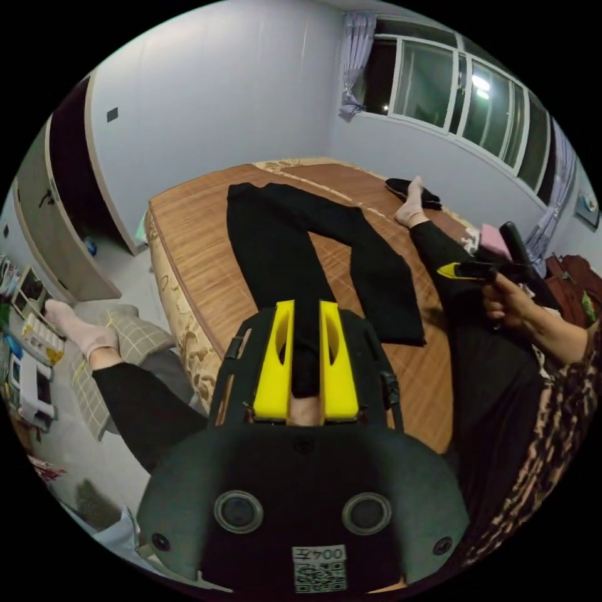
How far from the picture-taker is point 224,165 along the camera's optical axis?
3.976 feet

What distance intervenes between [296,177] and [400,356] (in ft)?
3.682

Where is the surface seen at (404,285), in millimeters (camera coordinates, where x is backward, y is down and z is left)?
(-459, -61, -290)

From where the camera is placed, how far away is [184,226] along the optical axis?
1.915 ft

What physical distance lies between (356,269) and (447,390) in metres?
0.403

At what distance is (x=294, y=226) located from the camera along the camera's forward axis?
22.57 inches

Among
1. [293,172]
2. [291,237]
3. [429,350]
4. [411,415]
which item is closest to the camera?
[411,415]

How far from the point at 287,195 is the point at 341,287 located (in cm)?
56.0

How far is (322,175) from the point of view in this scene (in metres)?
0.996

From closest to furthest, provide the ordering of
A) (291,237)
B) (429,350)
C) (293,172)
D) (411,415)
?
1. (411,415)
2. (429,350)
3. (291,237)
4. (293,172)

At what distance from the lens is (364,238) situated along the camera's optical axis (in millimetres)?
562

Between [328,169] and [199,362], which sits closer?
[199,362]

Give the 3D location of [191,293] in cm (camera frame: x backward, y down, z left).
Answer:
(-40.1, -3.3, 28.9)

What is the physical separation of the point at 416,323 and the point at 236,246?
551 mm

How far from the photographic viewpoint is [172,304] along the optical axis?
1.294 feet

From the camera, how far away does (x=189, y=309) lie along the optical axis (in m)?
0.377

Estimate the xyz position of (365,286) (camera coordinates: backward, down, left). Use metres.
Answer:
(-0.454, -0.051, -0.163)

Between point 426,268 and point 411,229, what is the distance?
0.217 m

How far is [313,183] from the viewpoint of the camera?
2.914 ft

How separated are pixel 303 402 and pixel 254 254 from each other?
1.326 ft

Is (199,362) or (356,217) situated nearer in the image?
(199,362)

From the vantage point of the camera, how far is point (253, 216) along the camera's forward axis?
1.962 feet

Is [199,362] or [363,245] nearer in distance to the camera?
[199,362]
